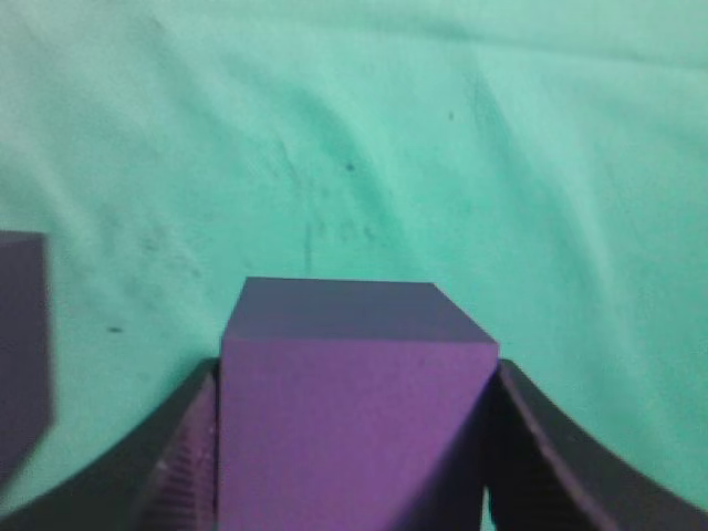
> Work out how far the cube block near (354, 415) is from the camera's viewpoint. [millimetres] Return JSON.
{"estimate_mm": 105}
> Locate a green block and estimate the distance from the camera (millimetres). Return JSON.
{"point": null, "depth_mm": null}
